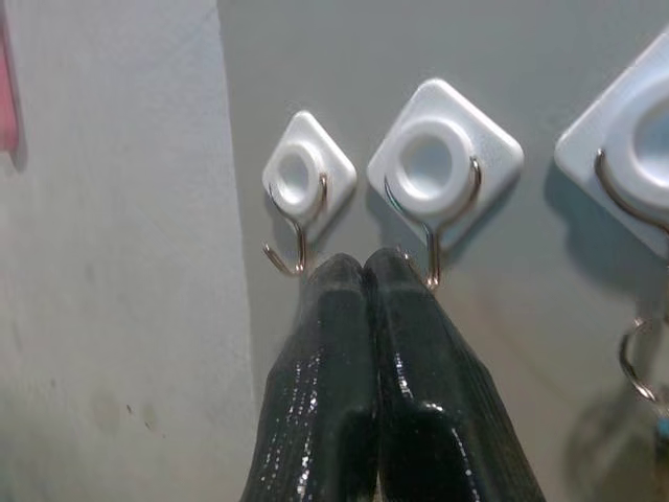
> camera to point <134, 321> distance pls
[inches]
~13.4 inches
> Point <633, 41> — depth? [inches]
~3.8 inches
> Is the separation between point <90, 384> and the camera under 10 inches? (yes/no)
no
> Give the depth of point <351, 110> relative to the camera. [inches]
~6.2 inches
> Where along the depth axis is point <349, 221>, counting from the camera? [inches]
~6.5 inches
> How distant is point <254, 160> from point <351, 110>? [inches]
~2.6 inches
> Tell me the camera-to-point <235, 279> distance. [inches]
~9.1 inches
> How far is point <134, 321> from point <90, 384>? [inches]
~6.3 inches
